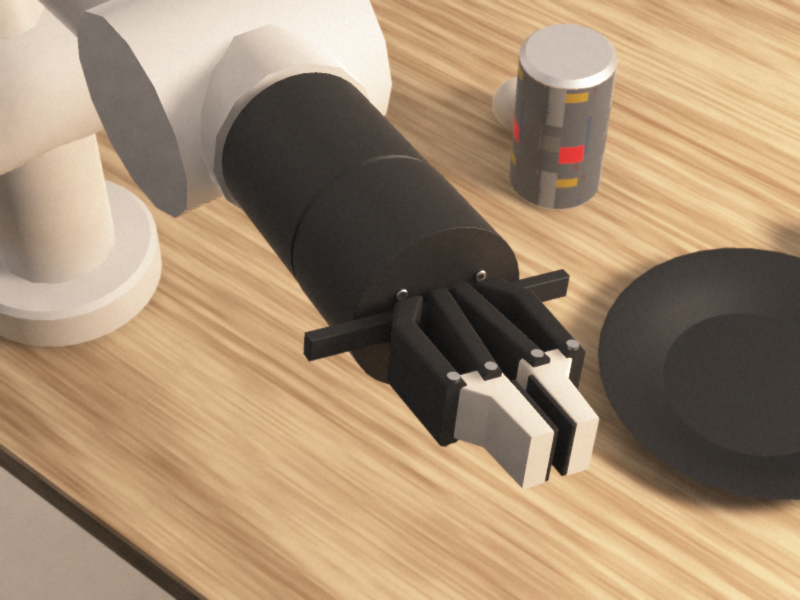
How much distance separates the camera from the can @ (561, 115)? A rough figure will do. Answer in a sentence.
The distance from the camera to the can @ (561, 115) is 1022 mm.
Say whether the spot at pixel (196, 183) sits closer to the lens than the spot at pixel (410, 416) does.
Yes.
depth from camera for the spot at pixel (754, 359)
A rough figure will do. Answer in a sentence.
Measured from the camera, the spot at pixel (754, 359) is 1001 mm away.
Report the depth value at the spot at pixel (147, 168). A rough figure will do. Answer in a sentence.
Judging by eye, the spot at pixel (147, 168) is 713 mm from the camera.
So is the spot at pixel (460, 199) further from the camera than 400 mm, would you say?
Yes.
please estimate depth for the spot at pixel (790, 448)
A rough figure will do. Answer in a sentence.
The distance between the lens and the spot at pixel (790, 448) is 954 mm.
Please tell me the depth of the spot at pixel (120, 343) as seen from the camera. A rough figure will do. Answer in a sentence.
The spot at pixel (120, 343) has a depth from the camera of 1013 mm.
